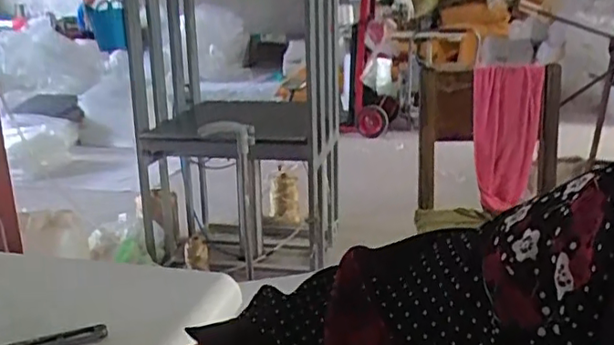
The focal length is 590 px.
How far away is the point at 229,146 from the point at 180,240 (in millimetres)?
541

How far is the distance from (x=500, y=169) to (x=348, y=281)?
131.9 cm

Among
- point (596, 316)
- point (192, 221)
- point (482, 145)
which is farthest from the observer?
point (192, 221)

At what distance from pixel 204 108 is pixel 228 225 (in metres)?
0.58

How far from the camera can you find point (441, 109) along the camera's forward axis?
152.7cm

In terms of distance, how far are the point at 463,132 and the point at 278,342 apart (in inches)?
52.64

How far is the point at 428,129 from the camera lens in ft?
5.05

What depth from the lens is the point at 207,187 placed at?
239.2cm

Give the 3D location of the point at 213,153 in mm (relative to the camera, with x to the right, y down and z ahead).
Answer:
(-346, -69, 2184)

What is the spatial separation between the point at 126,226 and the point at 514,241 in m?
2.12

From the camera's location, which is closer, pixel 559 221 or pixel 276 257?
pixel 559 221

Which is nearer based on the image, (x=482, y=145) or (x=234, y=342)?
(x=234, y=342)

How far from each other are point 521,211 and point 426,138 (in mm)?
1282

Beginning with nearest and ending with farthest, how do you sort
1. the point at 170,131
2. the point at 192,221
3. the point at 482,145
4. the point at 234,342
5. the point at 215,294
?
the point at 234,342 → the point at 215,294 → the point at 482,145 → the point at 170,131 → the point at 192,221

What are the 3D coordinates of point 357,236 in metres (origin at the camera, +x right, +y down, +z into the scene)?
(0.247, 0.316, 2.911)

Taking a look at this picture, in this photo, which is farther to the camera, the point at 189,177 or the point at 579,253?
the point at 189,177

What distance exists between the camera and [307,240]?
222.4 centimetres

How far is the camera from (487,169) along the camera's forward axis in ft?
5.04

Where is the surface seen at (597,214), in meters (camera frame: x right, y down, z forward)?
(0.120, 0.017, 0.243)

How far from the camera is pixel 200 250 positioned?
6.683ft

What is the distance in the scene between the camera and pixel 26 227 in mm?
1937

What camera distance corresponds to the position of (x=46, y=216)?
1.94 m

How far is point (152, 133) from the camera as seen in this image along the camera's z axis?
6.637 feet
